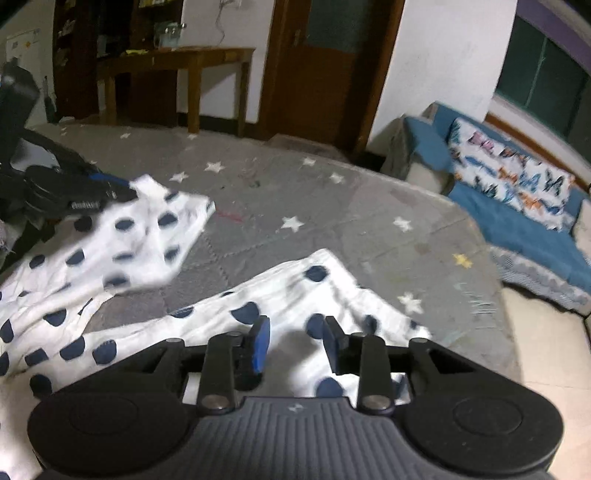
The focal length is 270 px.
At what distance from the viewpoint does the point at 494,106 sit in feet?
4.853

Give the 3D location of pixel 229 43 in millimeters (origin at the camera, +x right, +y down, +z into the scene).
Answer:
(-488, -1554, 1503)

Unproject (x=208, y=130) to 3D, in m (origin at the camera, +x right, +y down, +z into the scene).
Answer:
(-0.731, -1.051, 2.022)

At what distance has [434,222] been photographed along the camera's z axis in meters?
0.318

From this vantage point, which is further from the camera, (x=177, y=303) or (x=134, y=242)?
(x=134, y=242)

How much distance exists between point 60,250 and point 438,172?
1.205 m

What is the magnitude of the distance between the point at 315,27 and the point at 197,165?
77.70 inches

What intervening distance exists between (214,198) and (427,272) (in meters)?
0.234

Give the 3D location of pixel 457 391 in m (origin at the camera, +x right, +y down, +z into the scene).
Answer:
(0.039, 0.033, 0.052)

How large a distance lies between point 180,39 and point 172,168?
178.6 cm

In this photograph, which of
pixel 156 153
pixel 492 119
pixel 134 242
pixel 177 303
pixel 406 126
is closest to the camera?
pixel 177 303

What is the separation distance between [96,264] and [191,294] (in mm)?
97

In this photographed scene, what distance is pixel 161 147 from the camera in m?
0.360

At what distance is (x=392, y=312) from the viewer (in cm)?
20.6

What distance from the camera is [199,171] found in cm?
31.9

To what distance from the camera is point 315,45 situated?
158.5 centimetres

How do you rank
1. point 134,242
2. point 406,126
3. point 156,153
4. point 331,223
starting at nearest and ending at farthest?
point 134,242 → point 331,223 → point 156,153 → point 406,126

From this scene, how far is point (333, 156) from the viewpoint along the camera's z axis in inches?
77.31

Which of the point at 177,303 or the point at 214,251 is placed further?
the point at 214,251

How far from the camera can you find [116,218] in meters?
0.227

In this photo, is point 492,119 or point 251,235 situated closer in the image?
point 251,235

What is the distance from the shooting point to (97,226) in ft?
0.712

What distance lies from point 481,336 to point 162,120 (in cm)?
263.9
